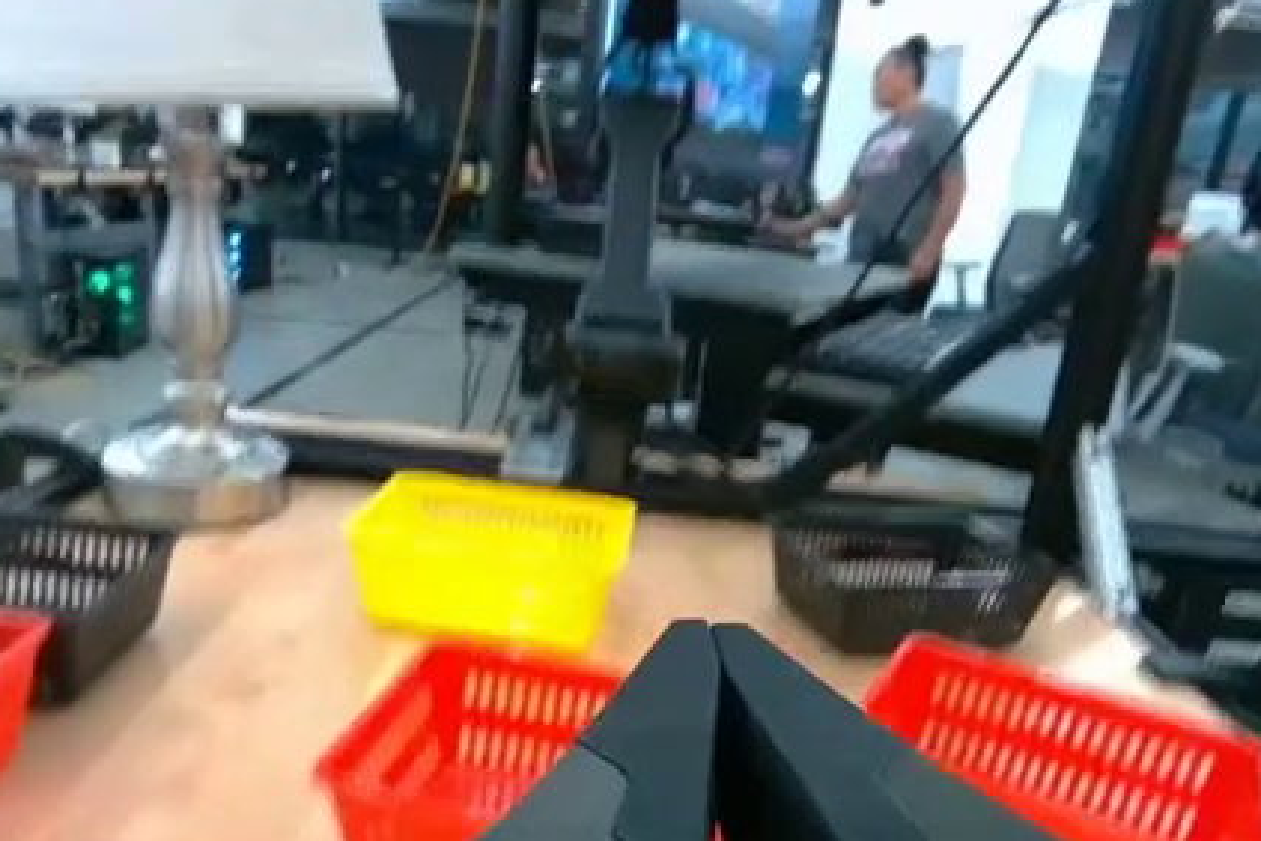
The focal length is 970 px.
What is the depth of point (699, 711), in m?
0.082
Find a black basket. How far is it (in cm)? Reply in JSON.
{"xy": [73, 571], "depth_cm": 49.7}
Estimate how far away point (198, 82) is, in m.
0.496
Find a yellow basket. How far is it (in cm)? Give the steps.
Pixel: (490, 559)
Edges: (350, 541), (616, 577)
Size in pixels = √((616 − 350)² + (577 − 541)²) = 268 px
Physical size ≈ 14.1 cm
Depth = focal length × physical size / size in pixels = 970 × 14.1 / 268 = 51.0 cm
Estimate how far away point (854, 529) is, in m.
0.718
